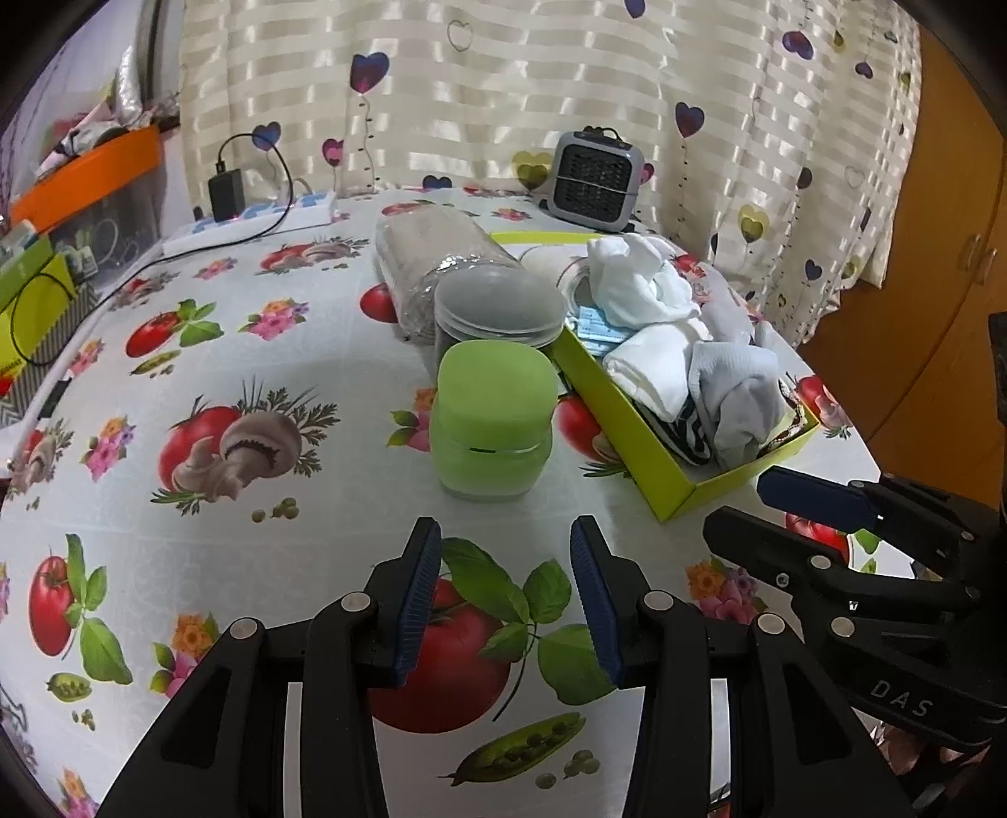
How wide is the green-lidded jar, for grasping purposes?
around 4.7 centimeters
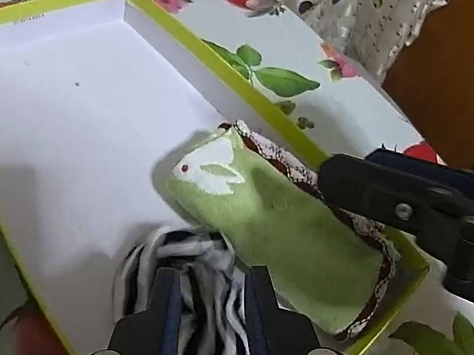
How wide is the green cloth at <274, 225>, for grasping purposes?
around 4.2 centimeters
